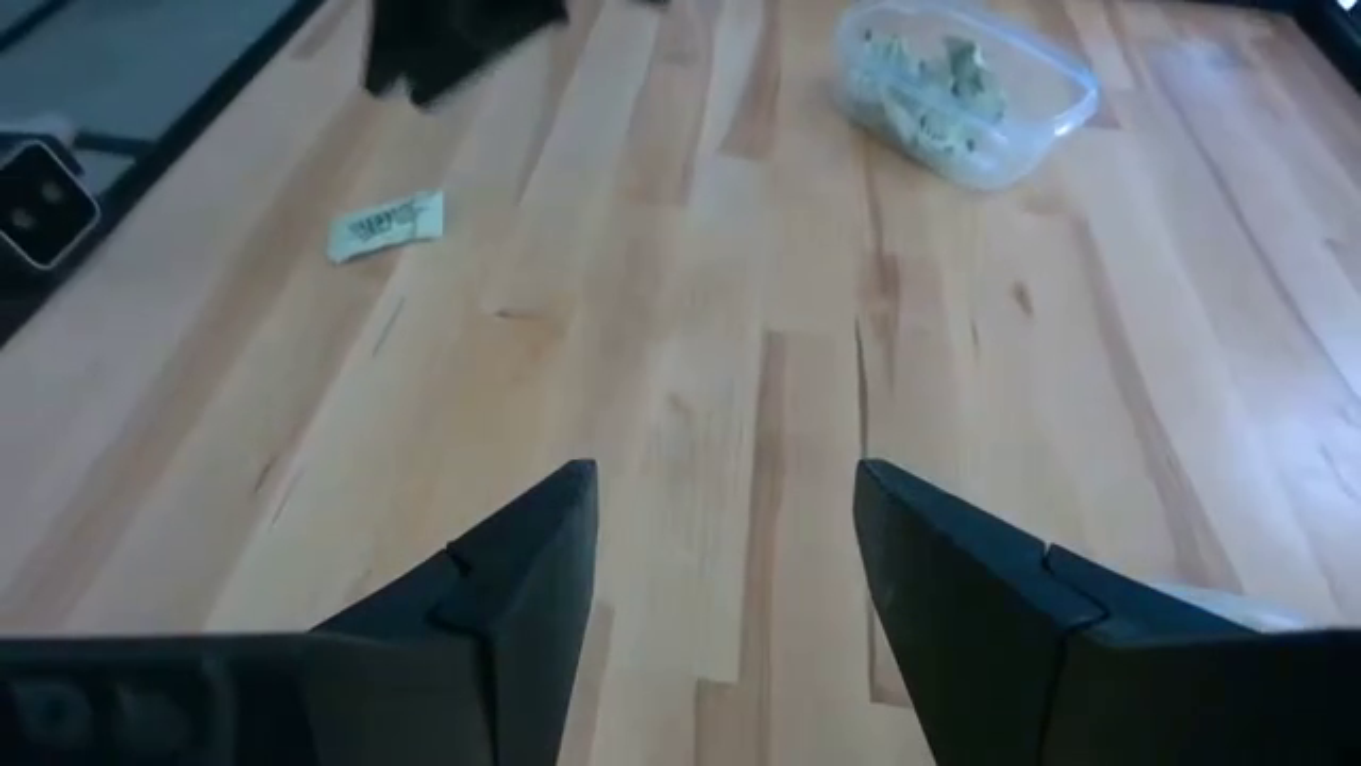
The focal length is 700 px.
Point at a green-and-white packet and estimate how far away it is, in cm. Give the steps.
Location: (405, 222)
Endpoints: (329, 241), (444, 211)
Size in pixels = √((444 - 329)² + (241 - 211)²) = 119 px
Real size ≈ 5.6 cm
Depth = focal length × real size / size in pixels = 700 × 5.6 / 119 = 32.9 cm
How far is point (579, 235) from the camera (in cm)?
34.8
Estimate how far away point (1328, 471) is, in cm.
28.6
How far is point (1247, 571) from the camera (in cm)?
25.8
